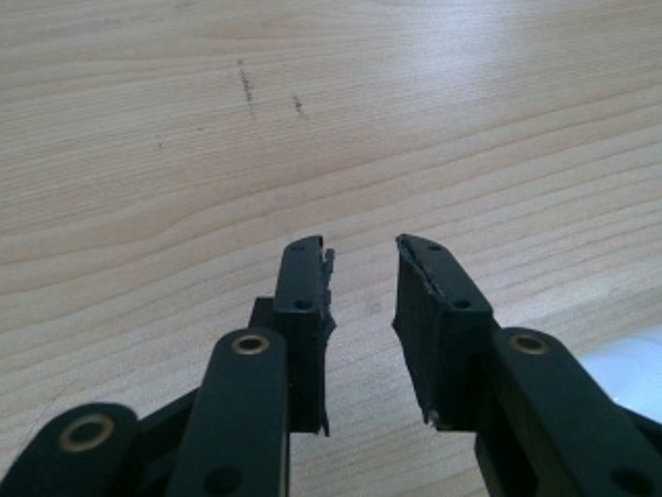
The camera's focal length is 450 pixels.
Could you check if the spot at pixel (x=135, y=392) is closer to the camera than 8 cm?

no

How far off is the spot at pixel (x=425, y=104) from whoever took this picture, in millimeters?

207 mm, roughly.

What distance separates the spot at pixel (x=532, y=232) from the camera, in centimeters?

17.4 cm from the camera.

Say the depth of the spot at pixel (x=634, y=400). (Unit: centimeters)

The camera is 10.8 cm from the spot at pixel (x=634, y=400).

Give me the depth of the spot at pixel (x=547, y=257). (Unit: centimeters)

About 16.9 cm from the camera.

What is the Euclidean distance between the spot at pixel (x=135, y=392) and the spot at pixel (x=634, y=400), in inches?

About 5.4 in.

